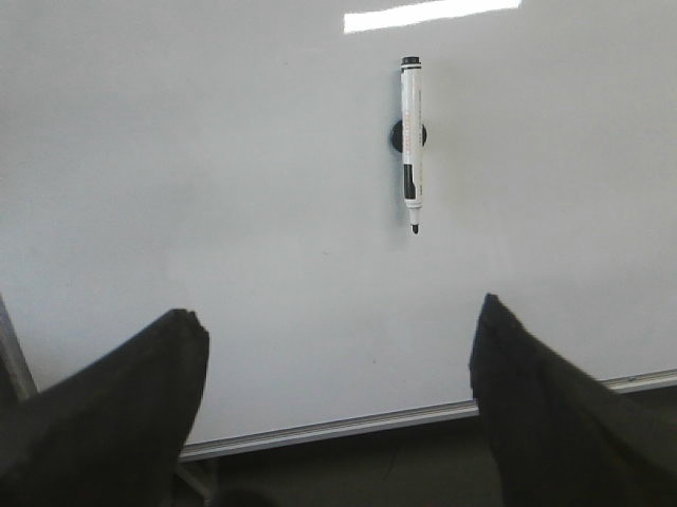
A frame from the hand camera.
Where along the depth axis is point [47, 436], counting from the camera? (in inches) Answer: 2.6 inches
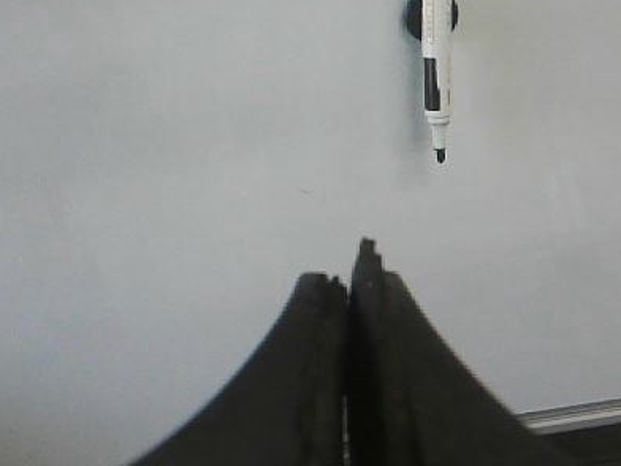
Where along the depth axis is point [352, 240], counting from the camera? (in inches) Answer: 18.2 inches
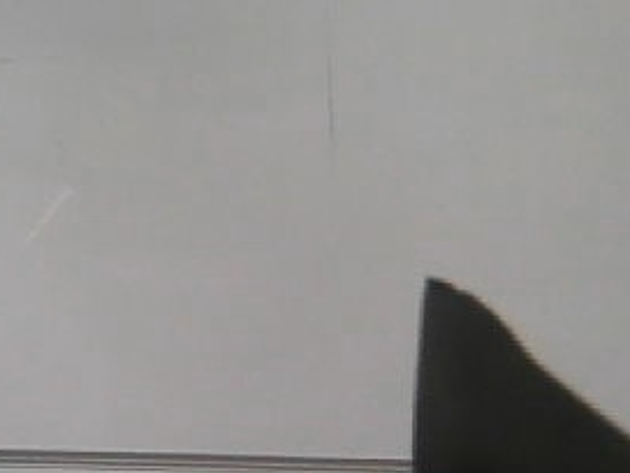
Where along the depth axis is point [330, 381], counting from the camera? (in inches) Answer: 17.4 inches
